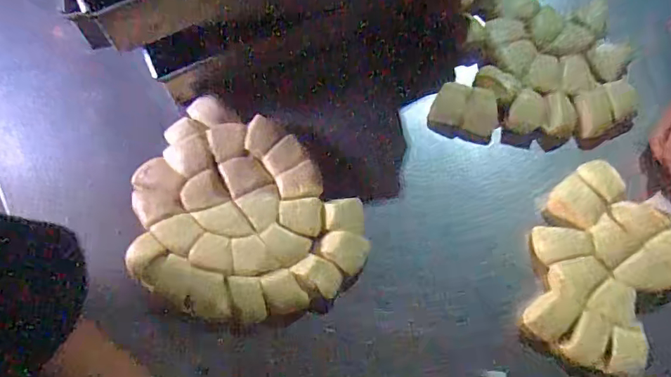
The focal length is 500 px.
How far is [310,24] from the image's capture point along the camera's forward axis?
0.521 m

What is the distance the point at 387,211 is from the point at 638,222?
0.844ft

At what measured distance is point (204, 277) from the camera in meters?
0.493

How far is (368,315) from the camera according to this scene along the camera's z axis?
1.634 ft

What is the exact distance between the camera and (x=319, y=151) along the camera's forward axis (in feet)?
1.755

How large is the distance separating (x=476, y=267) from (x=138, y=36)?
0.415 meters

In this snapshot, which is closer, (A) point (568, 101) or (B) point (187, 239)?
(B) point (187, 239)

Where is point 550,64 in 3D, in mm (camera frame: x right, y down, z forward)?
(250, -144, 581)

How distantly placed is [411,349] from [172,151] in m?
0.324

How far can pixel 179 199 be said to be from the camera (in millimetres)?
511

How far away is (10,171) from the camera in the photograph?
57.7cm

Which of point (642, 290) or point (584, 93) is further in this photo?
point (584, 93)

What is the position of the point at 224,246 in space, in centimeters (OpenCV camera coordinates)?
(-11.2, 5.9, 49.9)

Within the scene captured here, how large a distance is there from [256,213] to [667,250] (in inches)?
16.50

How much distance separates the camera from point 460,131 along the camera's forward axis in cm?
56.5

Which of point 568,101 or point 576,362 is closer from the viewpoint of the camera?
point 576,362

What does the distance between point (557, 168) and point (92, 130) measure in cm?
53.6

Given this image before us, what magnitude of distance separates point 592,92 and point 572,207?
0.464 ft

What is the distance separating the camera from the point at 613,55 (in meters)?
0.581

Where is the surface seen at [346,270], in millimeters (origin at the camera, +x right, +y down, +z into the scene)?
(10, 83, 503)

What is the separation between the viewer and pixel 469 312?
509mm
